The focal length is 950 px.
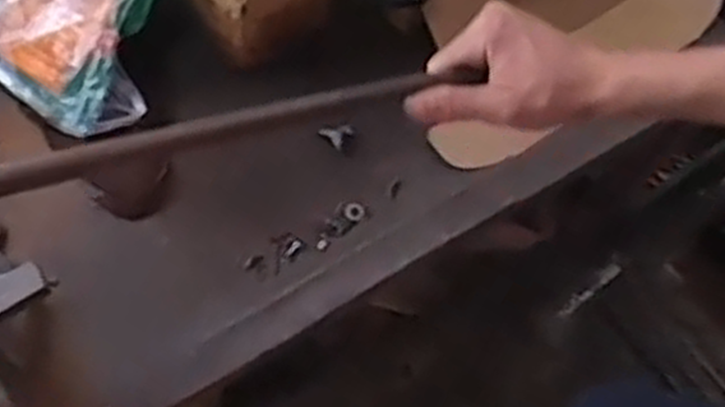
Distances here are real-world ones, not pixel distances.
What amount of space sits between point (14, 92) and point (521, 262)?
964 mm

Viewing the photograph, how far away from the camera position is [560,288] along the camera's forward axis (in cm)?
166.0

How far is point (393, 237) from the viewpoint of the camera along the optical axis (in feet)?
2.96

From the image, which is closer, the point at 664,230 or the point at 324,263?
the point at 324,263

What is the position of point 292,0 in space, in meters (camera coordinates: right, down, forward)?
(-0.066, -0.193, 0.889)

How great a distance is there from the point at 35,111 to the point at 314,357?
2.324ft

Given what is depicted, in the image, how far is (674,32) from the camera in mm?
1054

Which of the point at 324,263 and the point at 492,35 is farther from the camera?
the point at 324,263

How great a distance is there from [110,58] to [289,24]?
181 mm

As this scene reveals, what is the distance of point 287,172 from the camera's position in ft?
3.04

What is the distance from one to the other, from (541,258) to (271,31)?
850 mm

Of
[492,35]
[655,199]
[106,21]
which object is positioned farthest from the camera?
[655,199]

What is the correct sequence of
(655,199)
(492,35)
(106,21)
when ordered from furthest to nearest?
1. (655,199)
2. (106,21)
3. (492,35)

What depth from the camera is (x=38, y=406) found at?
29.99 inches

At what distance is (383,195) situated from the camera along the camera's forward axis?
946 mm

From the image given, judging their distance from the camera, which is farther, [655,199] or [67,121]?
[655,199]

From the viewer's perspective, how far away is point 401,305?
1472mm

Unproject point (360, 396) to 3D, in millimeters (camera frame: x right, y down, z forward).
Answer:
(-7, 292, 1501)

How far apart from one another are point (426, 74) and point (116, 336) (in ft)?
1.31

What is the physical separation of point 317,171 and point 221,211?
102 mm

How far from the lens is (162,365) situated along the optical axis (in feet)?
2.79

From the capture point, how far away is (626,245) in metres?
1.59

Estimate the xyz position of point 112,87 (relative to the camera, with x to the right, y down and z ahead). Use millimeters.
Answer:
(-232, -107, 862)
